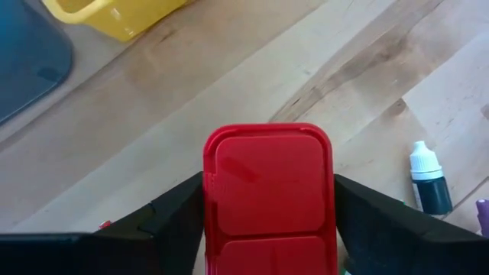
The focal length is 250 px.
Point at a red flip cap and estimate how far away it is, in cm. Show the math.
Pixel: (270, 224)
Edges: (205, 201), (333, 198)
Apparent span = sqrt((333 - 205)**2 + (201 - 198)**2) = 128 px
Physical span ~ 4.5 cm
Distance = focal length * physical span / apparent span = 250 * 4.5 / 128 = 8.8 cm
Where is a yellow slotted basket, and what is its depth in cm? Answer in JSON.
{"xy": [121, 17], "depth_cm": 13.1}
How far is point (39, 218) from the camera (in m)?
0.15
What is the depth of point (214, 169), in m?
0.09
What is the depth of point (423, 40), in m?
0.18
